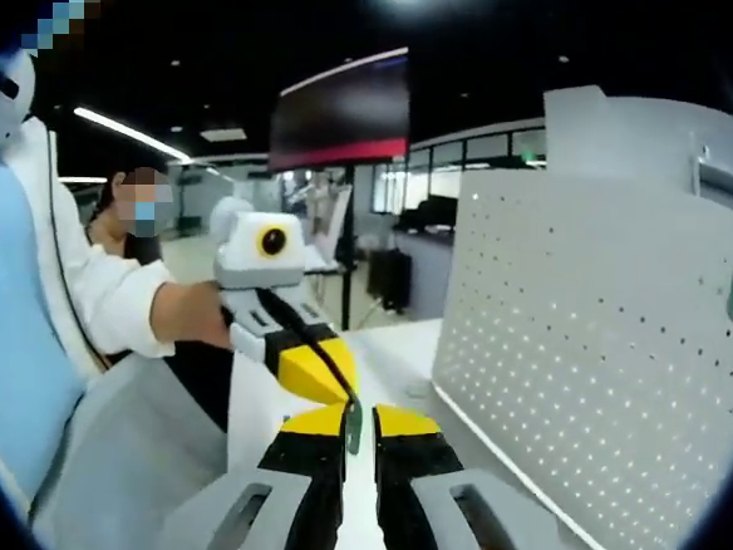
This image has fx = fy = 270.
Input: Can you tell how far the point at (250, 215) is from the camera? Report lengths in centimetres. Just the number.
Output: 19.0
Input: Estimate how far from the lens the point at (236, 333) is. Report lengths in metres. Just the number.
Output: 0.165
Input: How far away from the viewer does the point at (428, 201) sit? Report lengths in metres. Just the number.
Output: 2.817
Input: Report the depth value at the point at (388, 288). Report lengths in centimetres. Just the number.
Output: 269.2
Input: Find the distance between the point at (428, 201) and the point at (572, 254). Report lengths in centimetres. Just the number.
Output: 276.8
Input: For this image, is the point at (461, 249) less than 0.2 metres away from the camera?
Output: No.
